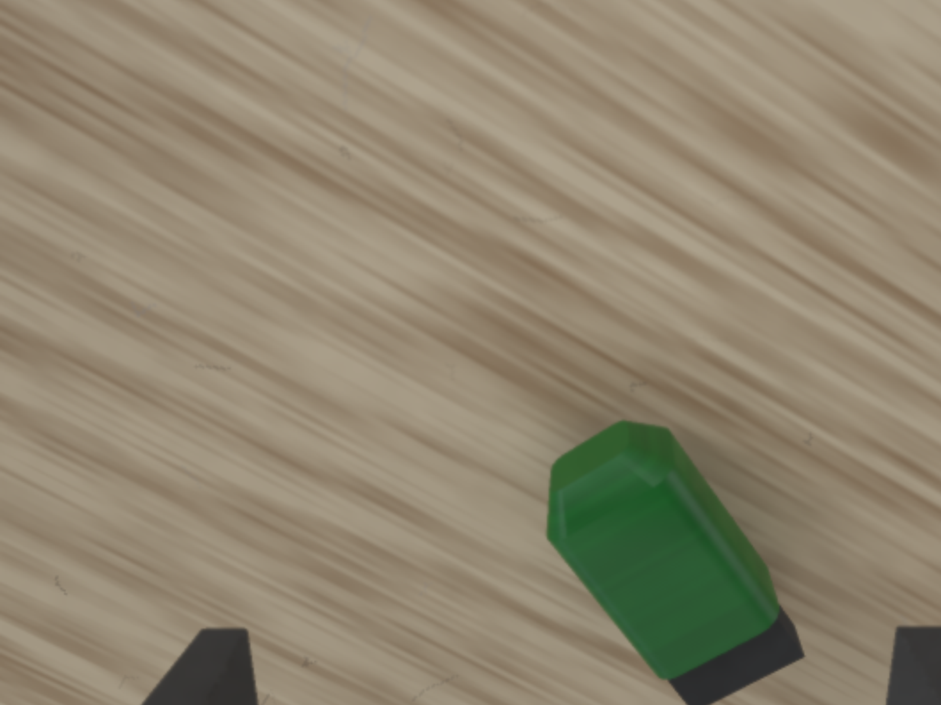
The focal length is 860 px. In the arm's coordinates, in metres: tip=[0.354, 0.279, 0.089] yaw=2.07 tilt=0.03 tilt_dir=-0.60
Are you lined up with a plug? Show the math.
Plug: pixel (668, 563)
Going straight down, the gripper lands at: (576, 566)
Gap right in the picture ≈ 0.015 m
Gap up in the picture ≈ 0.001 m
Picture right, in the arm's axes = (cos(yaw), sin(yaw)) = (cos(2.07), sin(2.07)) = (-0.479, 0.878)
Picture up, in the arm's axes = (-sin(yaw), cos(yaw)) = (-0.878, -0.479)
Move = gap right * picture right + gap up * picture up = 0.015 * (-0.479, 0.878) + 0.001 * (-0.878, -0.479) = (-0.008, 0.013) m
Target = tip + move = (0.354, 0.279) + (-0.008, 0.013) = (0.346, 0.292) m
Length of the move = sqrt((-0.008)^2 + 0.013^2) = 0.015 m
Lined up (within 0.02 m)? 0.015 < 0.02, so yes
